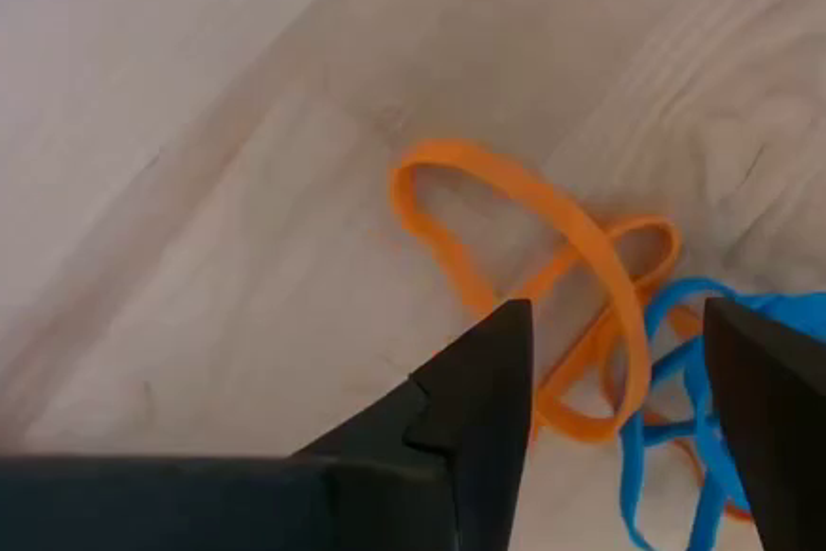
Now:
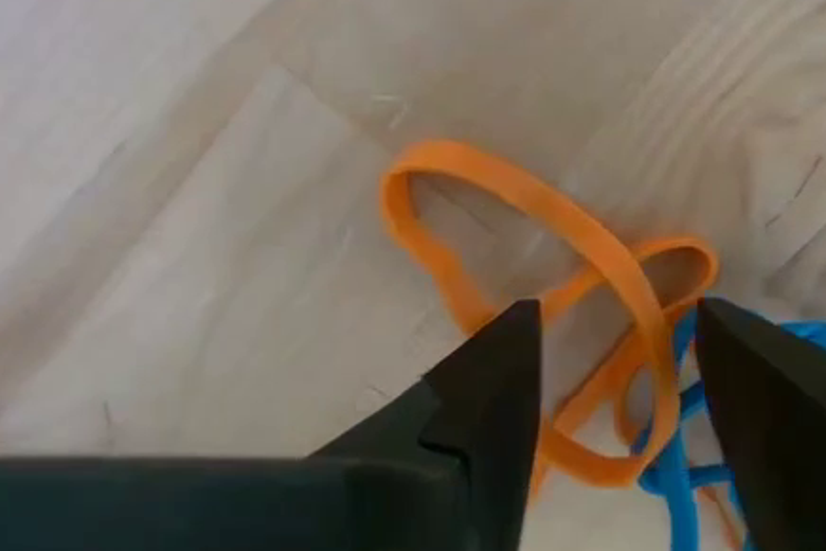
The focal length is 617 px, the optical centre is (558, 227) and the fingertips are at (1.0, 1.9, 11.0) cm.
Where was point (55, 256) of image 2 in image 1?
[102, 252]
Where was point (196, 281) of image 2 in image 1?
[225, 270]
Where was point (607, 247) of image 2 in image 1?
[585, 230]
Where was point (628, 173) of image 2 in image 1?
[599, 162]
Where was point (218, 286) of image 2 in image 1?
[246, 274]
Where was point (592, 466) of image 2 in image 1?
[578, 425]
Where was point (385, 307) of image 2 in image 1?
[394, 284]
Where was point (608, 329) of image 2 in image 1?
[588, 303]
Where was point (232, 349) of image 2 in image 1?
[258, 329]
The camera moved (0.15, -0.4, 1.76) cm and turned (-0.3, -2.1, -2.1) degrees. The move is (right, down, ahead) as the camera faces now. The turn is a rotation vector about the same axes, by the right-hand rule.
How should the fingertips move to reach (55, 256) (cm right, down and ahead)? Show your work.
Match in image 1: (102, 252)
Lens distortion: small
Without the rotation = (102, 252) rotated by (0.3, 2.1, 2.1) degrees = (136, 232)
Parallax in x = 136 − 55 = 81 px
Pixels from centre = 136 − 558 = -422 px
Depth = (focal length × move right − pixels from centre × move ahead) / parallax = (617 × 0.15 − (-422) × 1.76) / 81 = (92.55 − (-742.72)) / 81 = 835.27 / 81 = 10.3 cm
Right of the camera = (x − centre x) × depth / focal length = (55 − 558) × 10.3 / 617 = -8.4 cm
Down from the camera = (y − centre y) × depth / focal length = (256 − 227) × 10.3 / 617 = 0.5 cm
From the fingertips = (right, down, depth) − fingertips = (-8.4, 0.5, 10.3) − (1.0, 1.9, 11.0) = (-9.4, -1.4, -0.7) cm
If I closed now, would that point be between the fingertips? no
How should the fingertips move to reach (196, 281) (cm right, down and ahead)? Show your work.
Match in image 1: (225, 270)
Lens distortion: small
Without the rotation = (225, 270) rotated by (0.3, 2.1, 2.1) degrees = (252, 254)
Parallax in x = 252 − 196 = 56 px
Pixels from centre = 252 − 558 = -306 px
Depth = (focal length × move right − pixels from centre × move ahead) / parallax = (617 × 0.15 − (-306) × 1.76) / 56 = (92.55 − (-538.56)) / 56 = 631.11 / 56 = 11.3 cm
Right of the camera = (x − centre x) × depth / focal length = (196 − 558) × 11.3 / 617 = -6.6 cm
Down from the camera = (y − centre y) × depth / focal length = (281 − 227) × 11.3 / 617 = 1.0 cm
From the fingertips = (right, down, depth) − fingertips = (-6.6, 1.0, 11.3) − (1.0, 1.9, 11.0) = (-7.6, -0.9, 0.3) cm
If I closed now, would that point be between the fingertips? no
